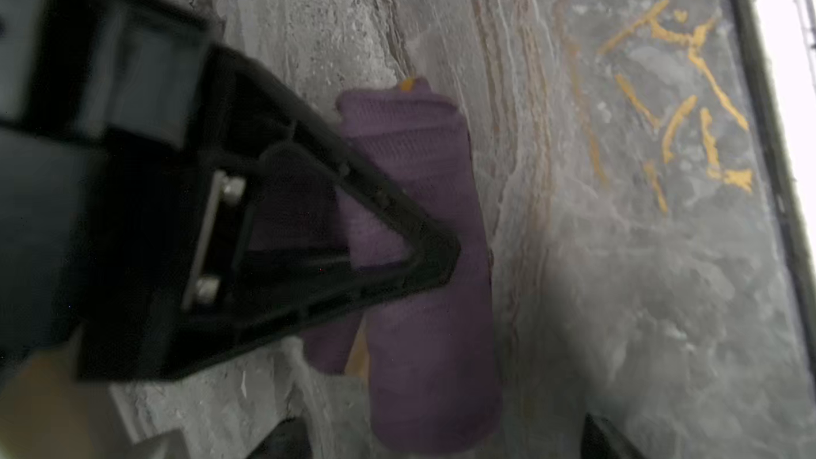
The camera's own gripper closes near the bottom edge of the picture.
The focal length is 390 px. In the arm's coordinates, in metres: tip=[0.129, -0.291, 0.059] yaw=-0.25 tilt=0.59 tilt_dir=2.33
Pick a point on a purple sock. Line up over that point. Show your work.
Purple sock: at (433, 354)
Spot straight below the gripper: (511, 355)
Gap right in the image ~ -0.016 m
Gap up in the image ~ 0.009 m
Image right, in the arm's axes = (cos(yaw), sin(yaw)) = (cos(-0.25), sin(-0.25)) = (0.969, -0.247)
Image up, in the arm's axes = (-sin(yaw), cos(yaw)) = (0.247, 0.969)
Move = gap right * image right + gap up * image up = -0.016 * (0.969, -0.247) + 0.009 * (0.247, 0.969) = (-0.013, 0.013) m
New position = tip + move = (0.129, -0.291) + (-0.013, 0.013) = (0.116, -0.278) m
Distance to move = sqrt((-0.013)**2 + 0.013**2) = 0.018 m
Lined up to begin with (within 0.02 m)? 0.018 < 0.02, so yes
